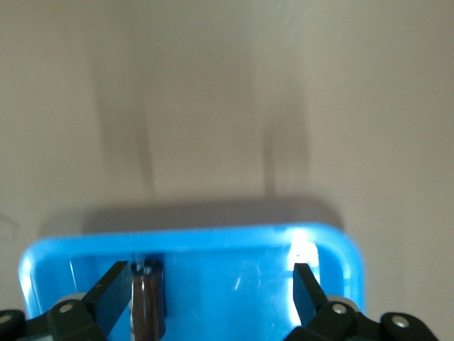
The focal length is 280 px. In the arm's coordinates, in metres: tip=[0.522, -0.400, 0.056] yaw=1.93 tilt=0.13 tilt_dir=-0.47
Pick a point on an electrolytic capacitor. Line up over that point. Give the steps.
Electrolytic capacitor: pixel (147, 301)
Spot straight below the gripper: (224, 235)
Error right in the image ≈ -0.059 m
Error up in the image ≈ -0.046 m
Image right, in the arm's axes = (cos(yaw), sin(yaw)) = (cos(1.93), sin(1.93)) = (-0.352, 0.936)
Image up, in the arm's axes = (-sin(yaw), cos(yaw)) = (-0.936, -0.352)
Move = error right × image right + error up × image up = -0.059 × (-0.352, 0.936) + (-0.046) × (-0.936, -0.352) = (0.064, -0.039) m
Target = tip + move = (0.522, -0.400) + (0.064, -0.039) = (0.586, -0.439) m
Length of the move = √(0.064² + (-0.039)²) = 0.075 m
Lined up before the move (within 0.02 m)? 0.075 ≥ 0.02, so no
